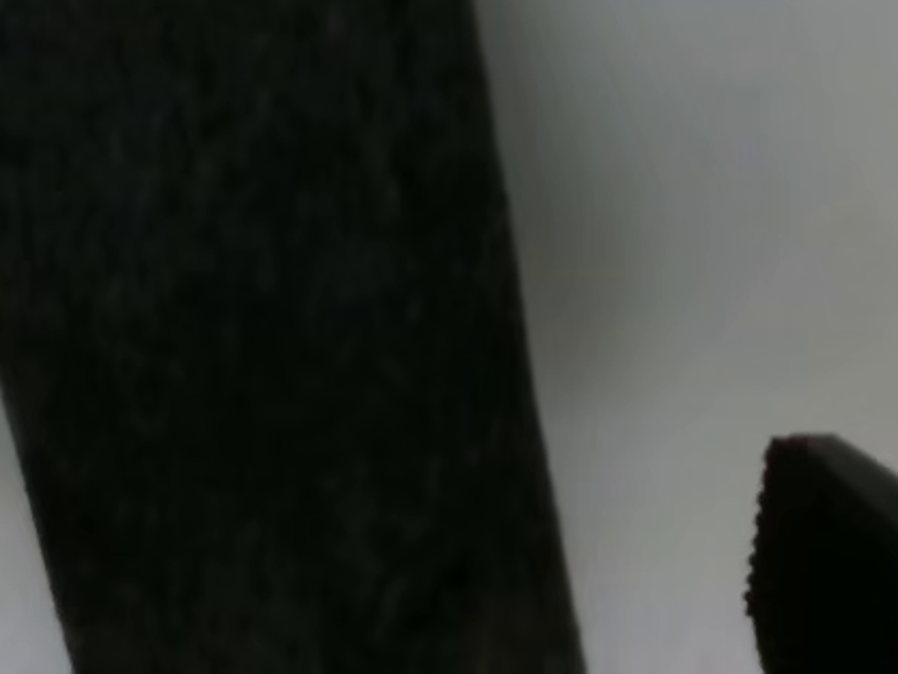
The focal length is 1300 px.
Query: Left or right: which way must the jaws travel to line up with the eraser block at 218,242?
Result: Left.
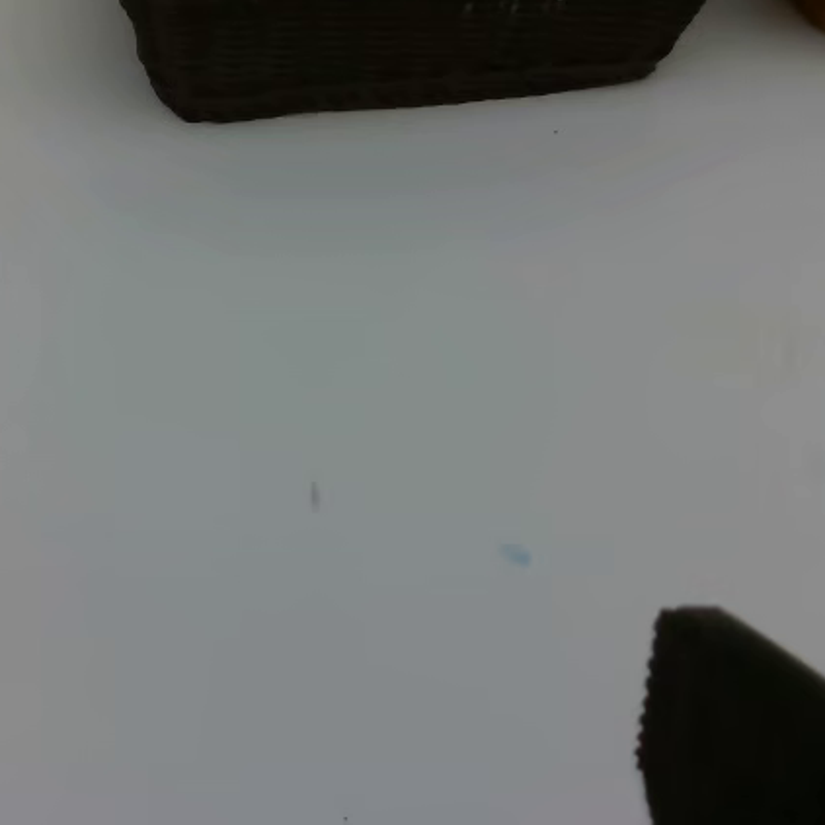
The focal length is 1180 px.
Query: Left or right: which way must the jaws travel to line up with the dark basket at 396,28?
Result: Right.
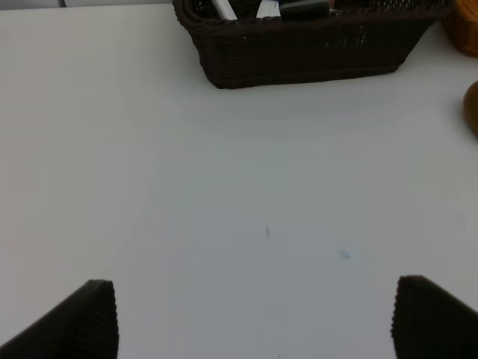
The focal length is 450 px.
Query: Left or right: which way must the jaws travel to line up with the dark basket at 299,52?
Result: Right.
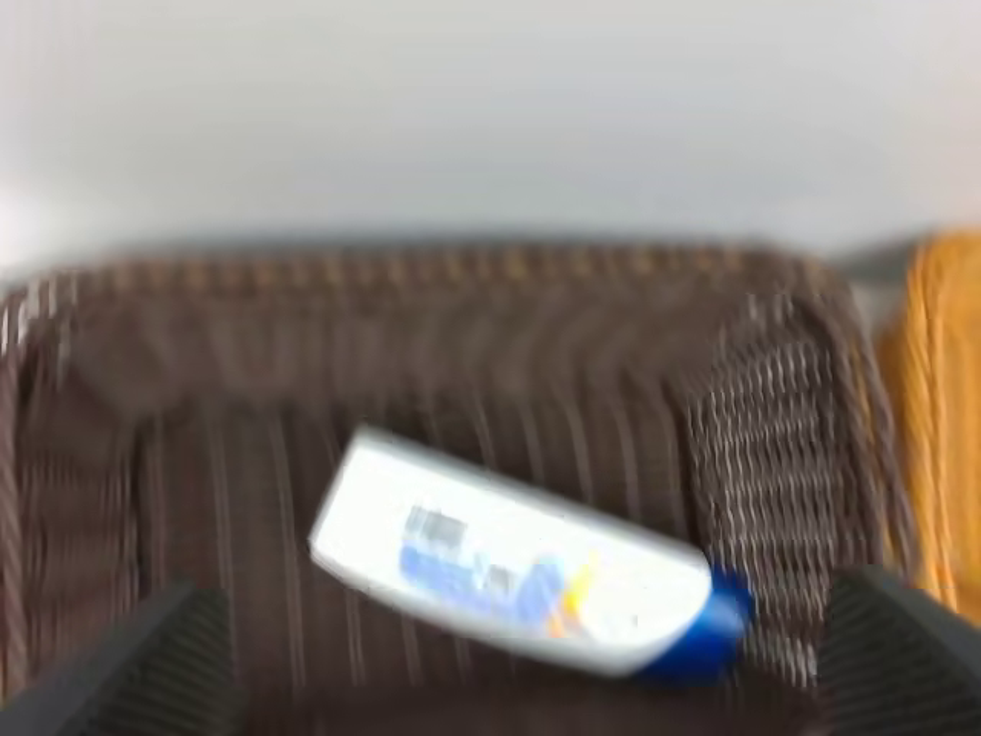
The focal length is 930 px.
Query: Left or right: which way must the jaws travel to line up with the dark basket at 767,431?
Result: Right.
